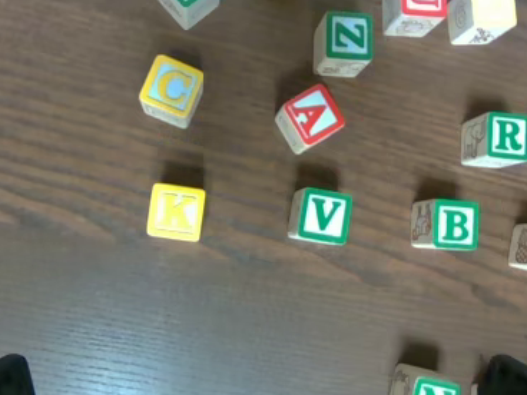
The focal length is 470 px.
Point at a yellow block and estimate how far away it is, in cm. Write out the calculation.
Location: (178, 202)
Edge pixels: (149, 208), (202, 216)
Size in pixels = √((202 - 149)² + (216 - 208)²) = 54 px
Real size ≈ 3.0 cm
Depth = focal length · real size / size in pixels = 470 · 3.0 / 54 = 26.1 cm
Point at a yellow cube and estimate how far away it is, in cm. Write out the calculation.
Location: (173, 83)
Edge pixels: (146, 80), (198, 102)
Size in pixels = √((198 - 146)² + (102 - 80)²) = 56 px
Real size ≈ 3.2 cm
Depth = focal length · real size / size in pixels = 470 · 3.2 / 56 = 26.9 cm
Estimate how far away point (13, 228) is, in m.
0.282
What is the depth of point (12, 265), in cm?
28.1
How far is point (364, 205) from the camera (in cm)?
31.0
